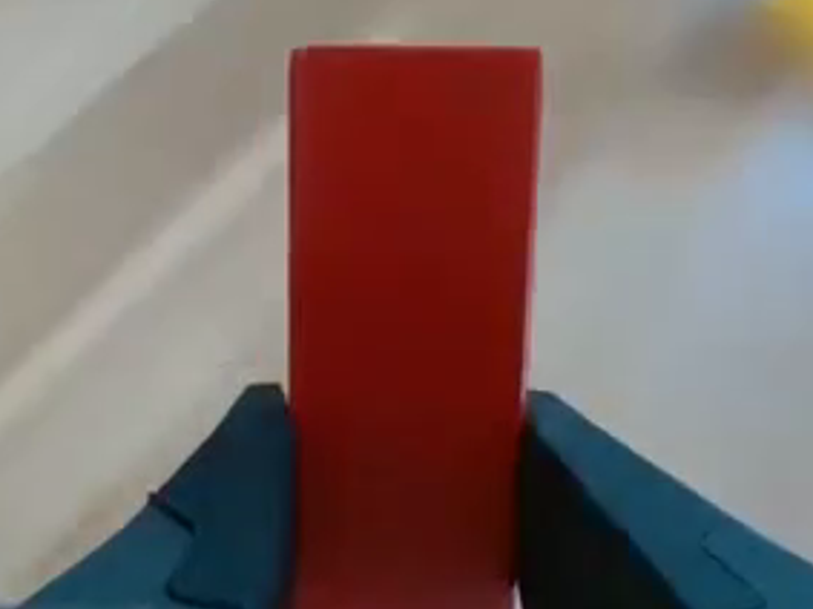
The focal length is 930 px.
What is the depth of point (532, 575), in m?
0.089
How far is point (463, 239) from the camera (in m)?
0.096
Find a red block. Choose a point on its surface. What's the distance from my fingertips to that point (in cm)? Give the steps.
Where the fingertips would meet: at (402, 436), depth ~ 11.0 cm
Red block: at (412, 119), depth ~ 9.5 cm
Forward = object depth - fingertip depth = 9.5 - 11.0 = -1.5 cm
Right of the fingertips ~ 0.0 cm
Down from the fingertips ~ -3.5 cm
Total distance = sqrt(forward**2 + right**2 + down**2) = sqrt((-1.5)**2 + 0.0**2 + (-3.5)**2) = 3.8 cm
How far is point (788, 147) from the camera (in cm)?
37.4
